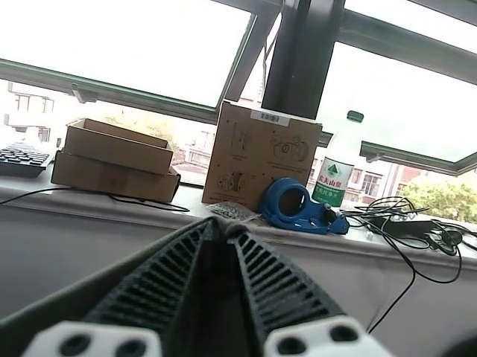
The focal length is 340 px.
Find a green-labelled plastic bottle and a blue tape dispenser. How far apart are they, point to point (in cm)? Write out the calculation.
Green-labelled plastic bottle: at (335, 174), depth ≈ 72.7 cm
Blue tape dispenser: at (299, 209), depth ≈ 67.5 cm
Offset in the image plane ≈ 11.1 cm
Depth offset = 72.7 - 67.5 = 5.2 cm
Total distance = sqrt(offset in the image plane^2 + depth offset^2) = sqrt(11.1^2 + 5.2^2) = 12.3 cm
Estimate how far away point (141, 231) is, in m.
0.548
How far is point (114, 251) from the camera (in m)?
0.545
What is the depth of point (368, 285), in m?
0.684
